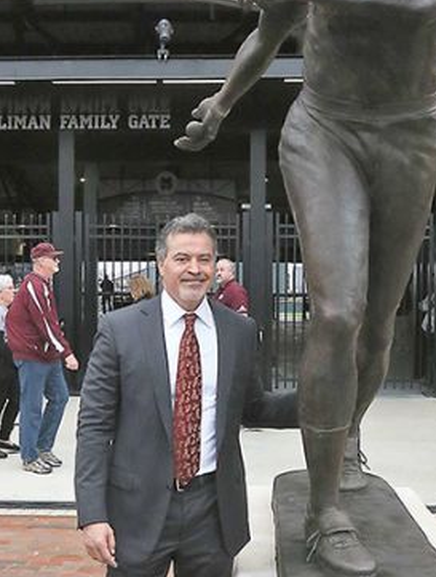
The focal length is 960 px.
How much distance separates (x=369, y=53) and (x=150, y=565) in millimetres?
1773

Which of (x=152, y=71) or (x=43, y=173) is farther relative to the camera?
(x=43, y=173)

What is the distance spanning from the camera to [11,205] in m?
24.4

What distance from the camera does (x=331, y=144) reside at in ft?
10.8

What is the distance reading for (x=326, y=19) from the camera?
3184 millimetres

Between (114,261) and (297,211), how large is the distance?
38.4 feet

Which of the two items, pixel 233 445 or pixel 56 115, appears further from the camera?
pixel 56 115

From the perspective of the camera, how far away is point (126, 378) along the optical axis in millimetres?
2984

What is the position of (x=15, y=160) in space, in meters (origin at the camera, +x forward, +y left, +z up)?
(22.22, 4.47, 2.83)

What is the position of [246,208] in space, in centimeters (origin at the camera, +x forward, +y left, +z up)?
(1438, -44, 118)

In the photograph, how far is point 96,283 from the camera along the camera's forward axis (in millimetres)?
14671

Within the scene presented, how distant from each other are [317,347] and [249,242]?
36.2ft

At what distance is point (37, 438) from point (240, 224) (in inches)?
250

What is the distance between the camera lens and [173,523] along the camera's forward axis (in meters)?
3.01

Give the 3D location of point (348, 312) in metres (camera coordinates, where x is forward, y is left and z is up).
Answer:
(3.11, -0.43, -0.08)

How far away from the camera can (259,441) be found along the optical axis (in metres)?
10.4

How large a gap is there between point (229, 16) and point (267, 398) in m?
15.9

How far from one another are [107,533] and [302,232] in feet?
3.85

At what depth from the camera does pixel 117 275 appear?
52.3 ft

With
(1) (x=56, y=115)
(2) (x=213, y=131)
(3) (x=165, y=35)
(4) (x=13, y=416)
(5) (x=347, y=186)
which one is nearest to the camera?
(5) (x=347, y=186)

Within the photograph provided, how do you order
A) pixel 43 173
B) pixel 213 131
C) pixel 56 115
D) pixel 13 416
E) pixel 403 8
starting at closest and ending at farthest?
1. pixel 403 8
2. pixel 213 131
3. pixel 13 416
4. pixel 56 115
5. pixel 43 173

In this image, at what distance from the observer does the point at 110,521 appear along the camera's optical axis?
3026mm
